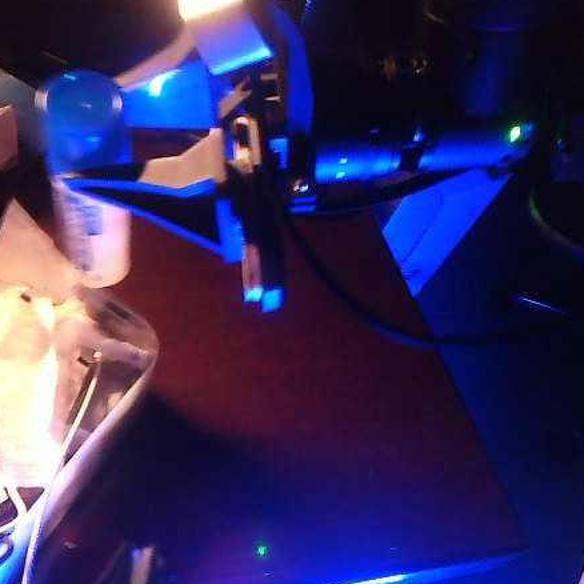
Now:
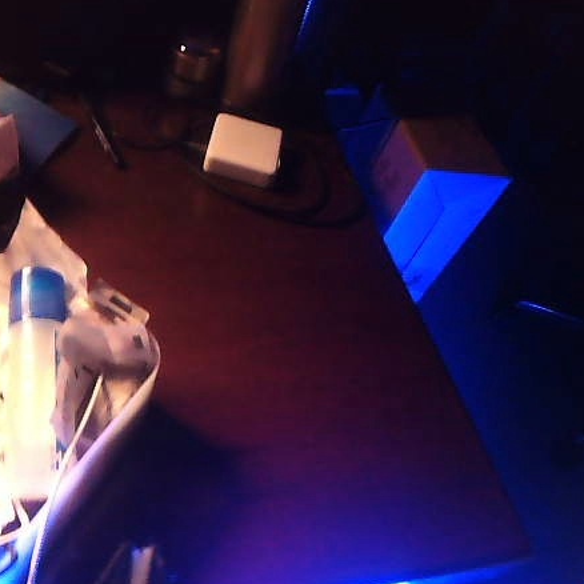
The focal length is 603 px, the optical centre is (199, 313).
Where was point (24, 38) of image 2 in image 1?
[23, 27]
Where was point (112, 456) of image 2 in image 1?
[109, 448]
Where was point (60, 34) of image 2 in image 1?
[59, 23]
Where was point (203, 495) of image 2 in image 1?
[199, 487]
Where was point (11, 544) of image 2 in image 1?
[7, 534]
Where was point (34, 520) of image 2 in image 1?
[30, 511]
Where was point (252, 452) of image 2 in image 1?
[249, 445]
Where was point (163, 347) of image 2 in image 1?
[161, 338]
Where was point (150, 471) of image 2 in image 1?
[146, 463]
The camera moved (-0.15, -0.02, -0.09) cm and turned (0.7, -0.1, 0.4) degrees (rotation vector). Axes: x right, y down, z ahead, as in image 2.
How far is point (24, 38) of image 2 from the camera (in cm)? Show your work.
Same point in image 1: (23, 27)
Lens distortion: small
Corrected for the turn = (23, 27) rotated by (-0.7, 0.1, -0.4) degrees = (23, 37)
Shift in x = 23 - 24 = -1 px, too small to triangulate
Estimated depth: about 69.8 cm
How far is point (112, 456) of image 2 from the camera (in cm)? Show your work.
Same point in image 1: (109, 448)
Lens distortion: small
Corrected for the turn = (109, 448) rotated by (-0.7, 0.1, -0.4) degrees = (111, 456)
Shift in x = 111 - 112 = -1 px, too small to triangulate
Estimated depth: about 42.5 cm
